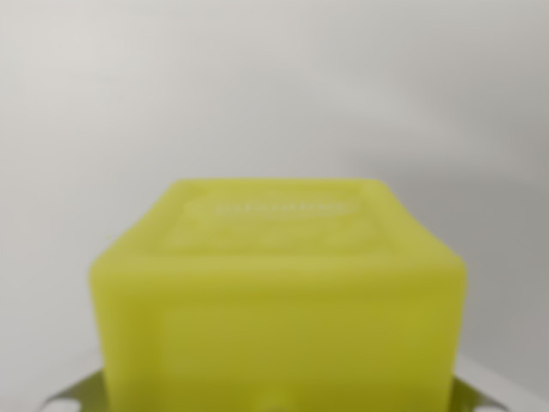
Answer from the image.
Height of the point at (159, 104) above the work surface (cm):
0.0
